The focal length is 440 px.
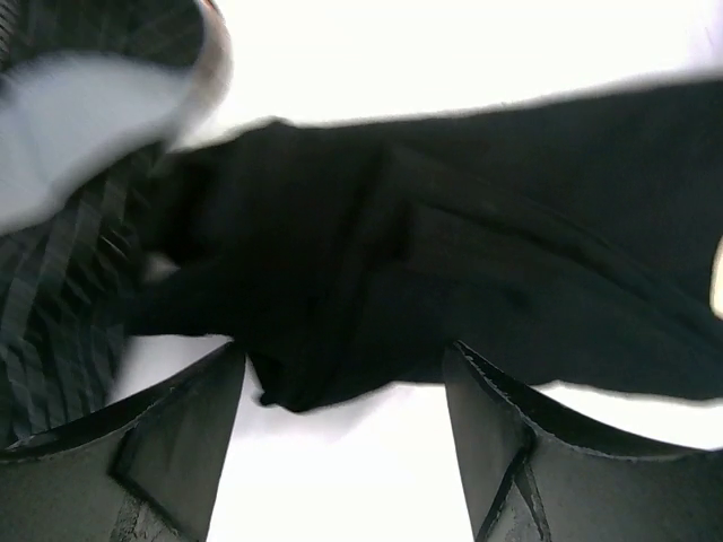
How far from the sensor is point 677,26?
0.145m

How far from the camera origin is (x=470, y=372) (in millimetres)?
113

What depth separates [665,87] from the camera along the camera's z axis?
0.497 ft

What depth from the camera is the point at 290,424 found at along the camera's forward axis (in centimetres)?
16.2

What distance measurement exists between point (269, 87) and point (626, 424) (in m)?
0.209

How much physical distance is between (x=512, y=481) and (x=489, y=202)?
0.303 ft

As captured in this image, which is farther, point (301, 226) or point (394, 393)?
point (394, 393)

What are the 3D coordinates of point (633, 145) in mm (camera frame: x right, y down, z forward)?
(93, -46, 153)

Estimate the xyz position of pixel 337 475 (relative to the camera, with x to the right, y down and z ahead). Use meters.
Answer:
(-0.013, 0.080, 0.175)

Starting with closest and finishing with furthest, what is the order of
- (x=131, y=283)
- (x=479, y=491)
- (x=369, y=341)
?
(x=479, y=491) < (x=131, y=283) < (x=369, y=341)

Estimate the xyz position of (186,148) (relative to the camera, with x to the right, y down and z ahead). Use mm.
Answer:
(-53, -37, 127)

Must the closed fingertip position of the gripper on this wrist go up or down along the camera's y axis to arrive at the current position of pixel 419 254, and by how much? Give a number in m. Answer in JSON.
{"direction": "up", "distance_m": 0.031}

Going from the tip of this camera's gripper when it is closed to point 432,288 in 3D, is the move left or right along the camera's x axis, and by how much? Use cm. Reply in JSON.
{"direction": "right", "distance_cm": 3.0}

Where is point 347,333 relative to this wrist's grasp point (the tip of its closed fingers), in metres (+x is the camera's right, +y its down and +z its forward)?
(0.001, -0.004, 0.002)

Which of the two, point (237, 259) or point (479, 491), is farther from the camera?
point (237, 259)

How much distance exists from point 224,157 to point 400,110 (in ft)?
0.180

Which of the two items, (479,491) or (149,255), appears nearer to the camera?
(479,491)

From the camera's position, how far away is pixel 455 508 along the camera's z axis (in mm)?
197

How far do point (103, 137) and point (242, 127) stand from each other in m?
0.037

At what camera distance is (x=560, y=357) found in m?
0.171

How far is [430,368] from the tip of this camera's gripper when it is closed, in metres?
0.035

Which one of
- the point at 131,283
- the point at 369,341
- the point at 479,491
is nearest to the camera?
the point at 479,491

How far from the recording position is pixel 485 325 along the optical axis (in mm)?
161

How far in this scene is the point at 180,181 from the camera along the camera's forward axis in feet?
0.422

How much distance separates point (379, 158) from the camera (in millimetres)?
138

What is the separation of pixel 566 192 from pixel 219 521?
179 mm

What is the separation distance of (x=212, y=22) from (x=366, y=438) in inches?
5.86
